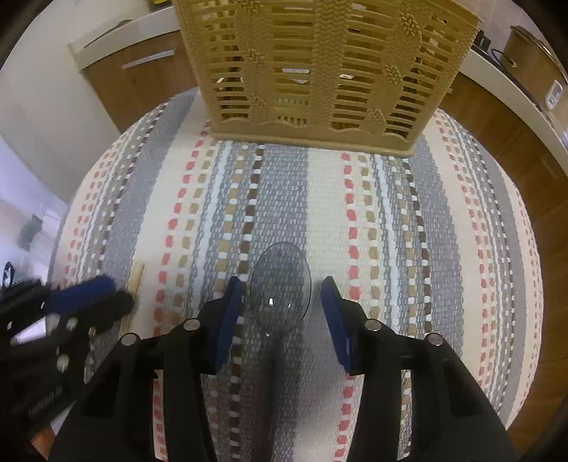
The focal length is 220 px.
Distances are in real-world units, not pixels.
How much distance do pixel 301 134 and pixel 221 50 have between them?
8.9 centimetres

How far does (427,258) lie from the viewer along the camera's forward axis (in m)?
0.131

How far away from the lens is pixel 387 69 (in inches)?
3.64

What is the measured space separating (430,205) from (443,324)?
93 mm

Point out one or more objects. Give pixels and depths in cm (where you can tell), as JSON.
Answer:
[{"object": "cooker pot", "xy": [533, 53]}, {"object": "striped woven cloth", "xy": [391, 220], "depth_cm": 14.2}, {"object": "clear grey plastic spoon", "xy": [280, 284]}, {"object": "beige slatted utensil basket", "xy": [327, 68], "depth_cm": 10.1}]

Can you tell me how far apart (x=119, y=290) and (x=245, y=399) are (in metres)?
0.117

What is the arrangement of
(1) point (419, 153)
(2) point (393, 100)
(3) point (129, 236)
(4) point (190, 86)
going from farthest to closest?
(4) point (190, 86) → (1) point (419, 153) → (3) point (129, 236) → (2) point (393, 100)

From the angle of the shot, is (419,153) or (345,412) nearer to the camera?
(345,412)

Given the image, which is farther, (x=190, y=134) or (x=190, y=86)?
(x=190, y=86)

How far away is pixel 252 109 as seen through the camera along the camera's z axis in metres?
0.141

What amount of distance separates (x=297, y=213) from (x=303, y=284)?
0.047 m

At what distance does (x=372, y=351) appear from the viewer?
0.207 ft

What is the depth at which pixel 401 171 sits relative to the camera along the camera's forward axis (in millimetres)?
158

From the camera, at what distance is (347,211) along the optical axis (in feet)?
0.474

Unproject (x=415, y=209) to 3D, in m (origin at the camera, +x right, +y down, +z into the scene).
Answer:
(0.102, -0.017, 0.145)

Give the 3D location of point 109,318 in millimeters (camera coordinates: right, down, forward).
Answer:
(-98, 50, 87)

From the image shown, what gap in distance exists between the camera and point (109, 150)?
0.579ft

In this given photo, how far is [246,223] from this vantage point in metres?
0.142
